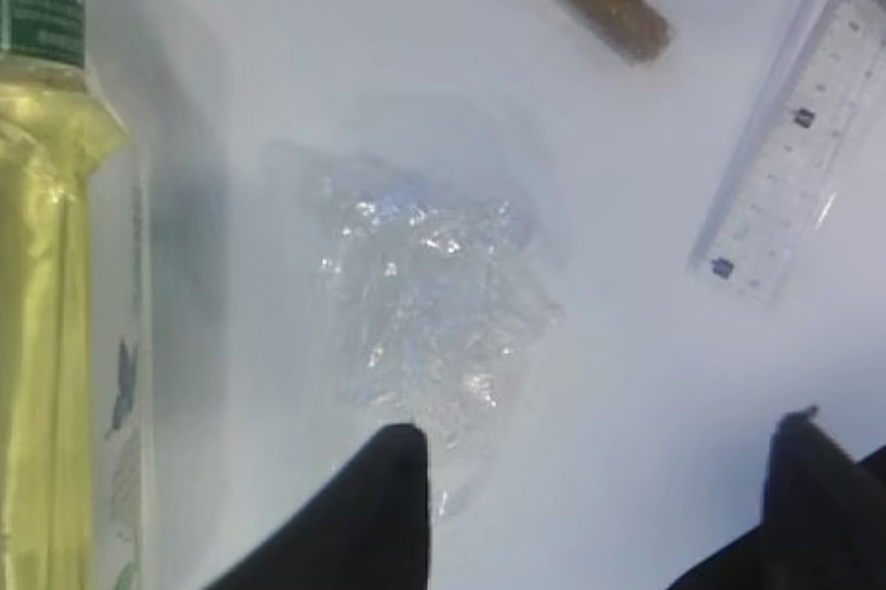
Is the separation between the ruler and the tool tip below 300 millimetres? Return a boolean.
true
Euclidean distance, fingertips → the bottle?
137 millimetres
